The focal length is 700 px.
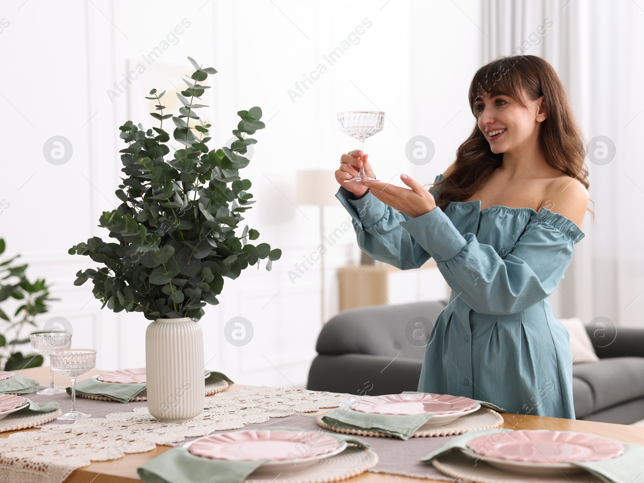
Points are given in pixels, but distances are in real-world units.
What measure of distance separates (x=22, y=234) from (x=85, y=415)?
2504mm

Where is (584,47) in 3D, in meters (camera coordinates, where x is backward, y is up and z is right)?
(-5.52, 1.53, 2.06)

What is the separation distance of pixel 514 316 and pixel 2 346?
95.4 inches

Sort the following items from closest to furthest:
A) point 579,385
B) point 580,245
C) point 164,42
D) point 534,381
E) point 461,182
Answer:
point 534,381
point 461,182
point 579,385
point 164,42
point 580,245

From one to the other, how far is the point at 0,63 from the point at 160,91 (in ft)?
2.99

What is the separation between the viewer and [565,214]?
160 cm

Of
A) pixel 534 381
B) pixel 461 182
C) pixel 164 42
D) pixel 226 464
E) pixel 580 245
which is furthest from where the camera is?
pixel 580 245

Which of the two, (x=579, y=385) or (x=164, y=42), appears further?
(x=164, y=42)

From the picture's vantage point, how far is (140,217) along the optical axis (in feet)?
4.23

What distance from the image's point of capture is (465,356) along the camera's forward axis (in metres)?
1.62

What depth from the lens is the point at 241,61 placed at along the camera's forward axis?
4.85 meters

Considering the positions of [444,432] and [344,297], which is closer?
[444,432]

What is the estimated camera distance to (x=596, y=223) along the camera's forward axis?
18.0 feet

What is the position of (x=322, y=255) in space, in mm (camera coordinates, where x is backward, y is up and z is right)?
(-5504, -106, 4)

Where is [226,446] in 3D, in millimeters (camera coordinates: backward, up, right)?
(-1078, -313, -145)

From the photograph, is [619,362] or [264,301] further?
[264,301]

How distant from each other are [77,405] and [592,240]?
4.81m

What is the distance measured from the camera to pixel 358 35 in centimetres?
581

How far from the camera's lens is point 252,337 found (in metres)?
4.96

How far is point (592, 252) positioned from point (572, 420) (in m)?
4.52

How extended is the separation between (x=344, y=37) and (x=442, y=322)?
4370 mm

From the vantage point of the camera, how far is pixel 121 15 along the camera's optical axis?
4107 millimetres

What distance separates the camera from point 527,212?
5.34 ft
